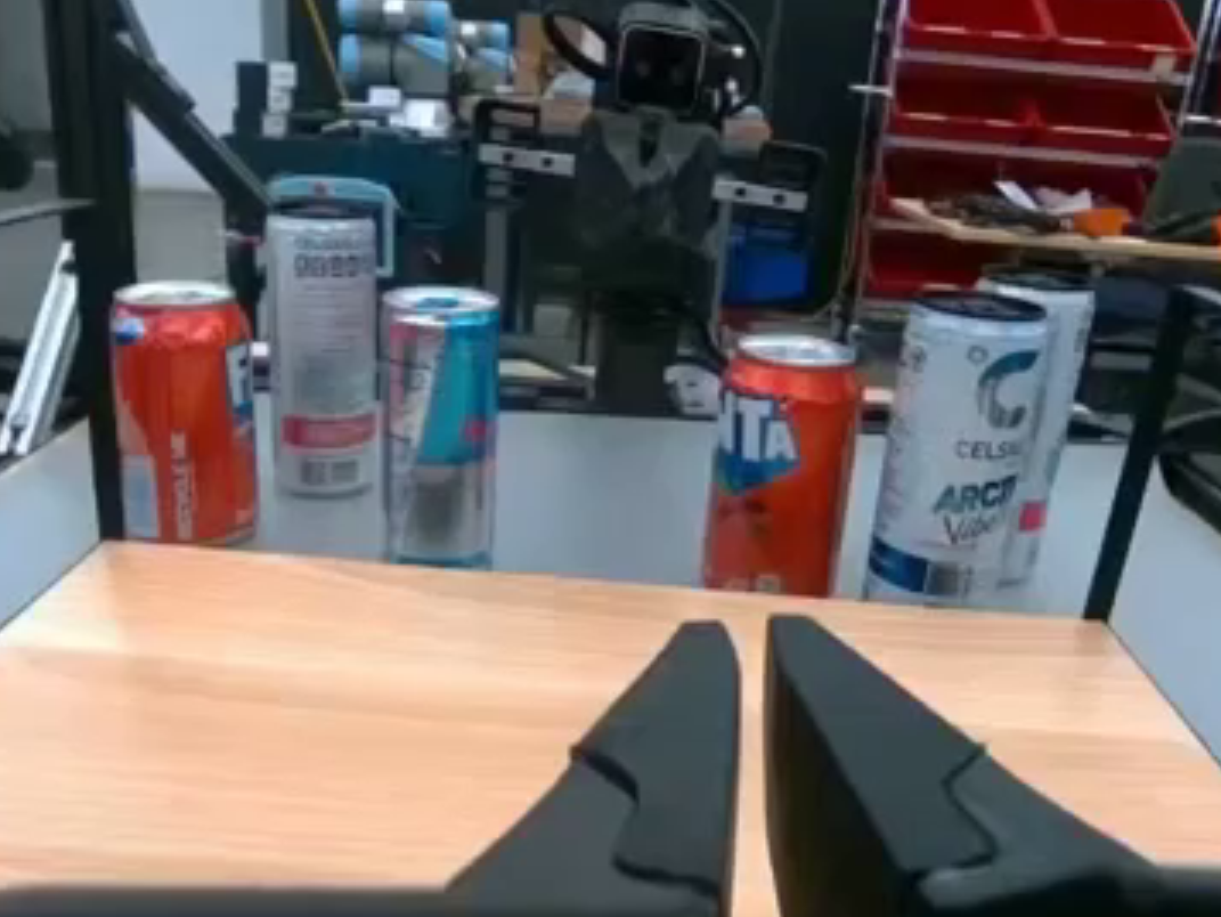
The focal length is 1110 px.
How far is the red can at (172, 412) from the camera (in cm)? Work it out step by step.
Real size ≈ 6.2 cm
Opposite edges: (117, 415), (250, 410)
Apparent size = √((250 − 117)² + (415 − 410)²) = 133 px
Depth = focal length × real size / apparent size = 1110 × 6.2 / 133 = 51.7 cm
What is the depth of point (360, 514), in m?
0.60
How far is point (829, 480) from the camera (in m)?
0.52
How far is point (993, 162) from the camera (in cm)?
426.5
